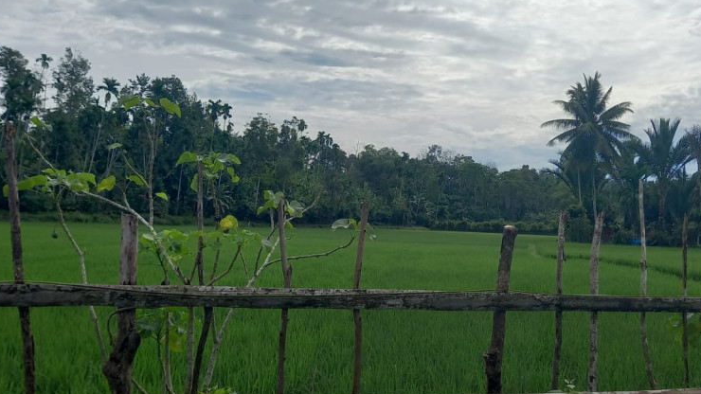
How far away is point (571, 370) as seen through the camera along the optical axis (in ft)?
13.4

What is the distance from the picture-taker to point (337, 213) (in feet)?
136

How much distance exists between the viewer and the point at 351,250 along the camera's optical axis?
1738cm

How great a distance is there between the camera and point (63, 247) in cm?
1365

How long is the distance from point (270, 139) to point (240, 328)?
41449 mm

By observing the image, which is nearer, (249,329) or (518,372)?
(518,372)

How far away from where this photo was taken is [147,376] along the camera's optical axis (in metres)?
3.63

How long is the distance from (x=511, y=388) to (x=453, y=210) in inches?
1968

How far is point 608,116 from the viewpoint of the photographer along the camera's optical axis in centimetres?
3568

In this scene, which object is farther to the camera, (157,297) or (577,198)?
(577,198)

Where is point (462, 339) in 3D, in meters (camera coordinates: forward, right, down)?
(4.82, 1.02, 1.30)

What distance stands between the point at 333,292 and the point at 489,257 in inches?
560

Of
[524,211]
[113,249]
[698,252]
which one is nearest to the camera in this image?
[113,249]

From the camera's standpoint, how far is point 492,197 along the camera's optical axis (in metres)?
55.7

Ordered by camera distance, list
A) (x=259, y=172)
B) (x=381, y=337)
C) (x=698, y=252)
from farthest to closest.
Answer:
(x=259, y=172), (x=698, y=252), (x=381, y=337)

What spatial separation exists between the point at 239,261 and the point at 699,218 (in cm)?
2539

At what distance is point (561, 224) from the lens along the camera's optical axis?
8.74 ft

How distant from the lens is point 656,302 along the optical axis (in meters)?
2.44

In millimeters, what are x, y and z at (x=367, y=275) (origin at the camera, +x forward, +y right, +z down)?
(9816, 311, 1441)

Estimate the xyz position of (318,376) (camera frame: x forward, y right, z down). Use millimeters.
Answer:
(3823, -226, 1290)

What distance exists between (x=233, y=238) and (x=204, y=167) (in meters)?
0.35

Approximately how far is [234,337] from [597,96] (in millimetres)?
37039

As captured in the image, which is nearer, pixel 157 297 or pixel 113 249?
pixel 157 297
